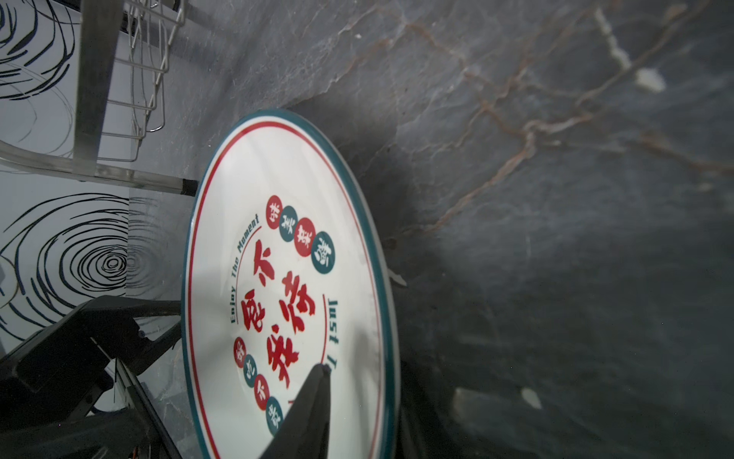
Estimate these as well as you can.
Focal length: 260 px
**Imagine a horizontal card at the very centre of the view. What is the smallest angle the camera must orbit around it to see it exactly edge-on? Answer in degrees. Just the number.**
50

